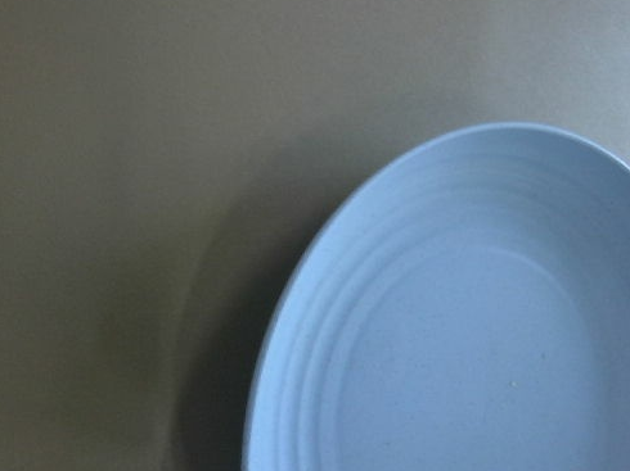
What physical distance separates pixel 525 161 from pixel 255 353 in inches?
5.02

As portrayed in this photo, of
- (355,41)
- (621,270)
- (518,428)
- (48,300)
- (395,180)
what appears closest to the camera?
(48,300)

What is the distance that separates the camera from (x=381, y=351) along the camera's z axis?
0.734ft

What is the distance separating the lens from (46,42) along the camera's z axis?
0.179 metres

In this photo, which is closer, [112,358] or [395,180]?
[112,358]

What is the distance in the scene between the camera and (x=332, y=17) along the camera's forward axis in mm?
225

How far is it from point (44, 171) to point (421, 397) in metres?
0.156

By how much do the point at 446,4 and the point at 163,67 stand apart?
0.125 meters

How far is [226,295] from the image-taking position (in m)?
0.202

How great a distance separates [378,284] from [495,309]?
0.059m

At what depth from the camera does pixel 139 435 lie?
0.612ft

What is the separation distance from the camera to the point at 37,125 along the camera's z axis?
0.177m

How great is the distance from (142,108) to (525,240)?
16.4 centimetres

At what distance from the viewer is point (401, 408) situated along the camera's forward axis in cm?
22.7

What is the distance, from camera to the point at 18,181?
0.571 ft

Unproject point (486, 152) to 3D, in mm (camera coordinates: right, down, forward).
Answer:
(64, -31, 225)

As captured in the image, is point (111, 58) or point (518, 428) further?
point (518, 428)

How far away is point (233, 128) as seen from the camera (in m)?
0.205

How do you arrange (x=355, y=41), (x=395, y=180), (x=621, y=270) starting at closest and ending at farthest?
(x=395, y=180)
(x=355, y=41)
(x=621, y=270)

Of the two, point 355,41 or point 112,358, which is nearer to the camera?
point 112,358

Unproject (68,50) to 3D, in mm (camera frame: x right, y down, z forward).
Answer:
(-77, -58, 182)

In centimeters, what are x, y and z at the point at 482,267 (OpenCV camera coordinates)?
(6.8, 1.3, 24.7)

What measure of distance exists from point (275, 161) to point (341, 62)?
0.048 meters
